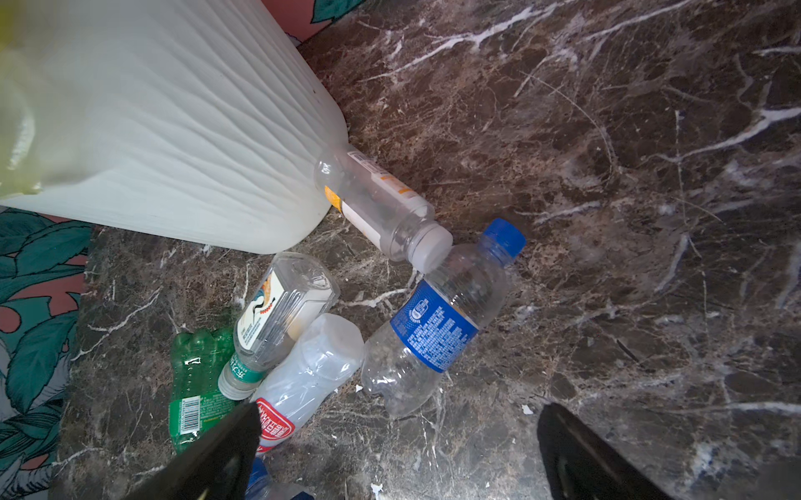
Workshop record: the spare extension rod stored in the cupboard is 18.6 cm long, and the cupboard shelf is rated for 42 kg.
<question>How far in front of the tool tip does the spot at pixel 437,329 sit along the gripper's pointing direction, ignoring sideways offset?</question>
<answer>Approx. 0.09 m</answer>
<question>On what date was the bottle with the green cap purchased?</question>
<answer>The photo does not show when that bottle was purchased, so I cannot tell.</answer>
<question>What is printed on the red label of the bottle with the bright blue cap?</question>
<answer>The label on the bottle with the bright blue cap is blue rather than red, and it bears white printed text.</answer>
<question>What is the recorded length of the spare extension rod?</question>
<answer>The recorded length of the spare extension rod is 18.6 cm.</answer>
<question>to reach the spot at pixel 437,329 do the jaws go right?</question>
<answer>Yep</answer>
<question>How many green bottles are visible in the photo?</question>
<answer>One green bottle.</answer>
